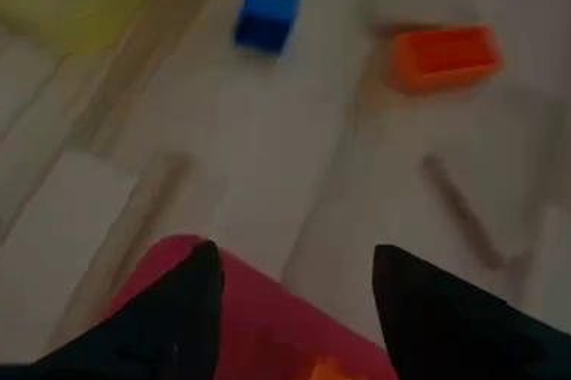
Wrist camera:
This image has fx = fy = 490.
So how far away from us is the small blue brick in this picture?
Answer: Around 27.5 cm
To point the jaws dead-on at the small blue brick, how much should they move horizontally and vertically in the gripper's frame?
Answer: Left by 0.4 cm, then up by 5.7 cm
